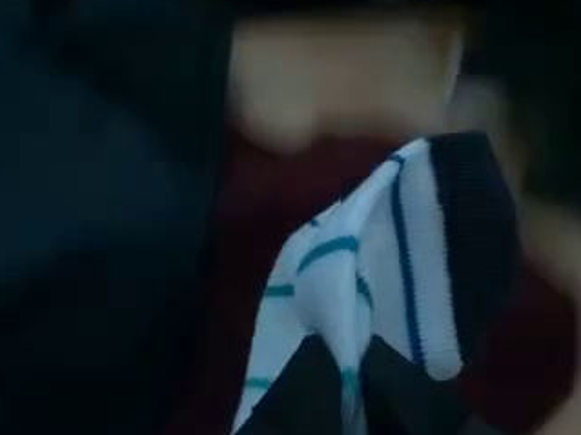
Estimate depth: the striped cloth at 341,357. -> 3.7 in
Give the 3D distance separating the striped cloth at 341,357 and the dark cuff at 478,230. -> 2.0 in
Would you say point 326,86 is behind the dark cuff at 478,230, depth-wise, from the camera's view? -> yes
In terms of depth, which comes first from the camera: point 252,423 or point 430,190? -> point 252,423
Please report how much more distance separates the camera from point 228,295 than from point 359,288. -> 5.6 in
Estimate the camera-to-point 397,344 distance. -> 4.7 in
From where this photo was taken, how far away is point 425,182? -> 4.9 in
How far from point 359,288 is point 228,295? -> 5.9 in
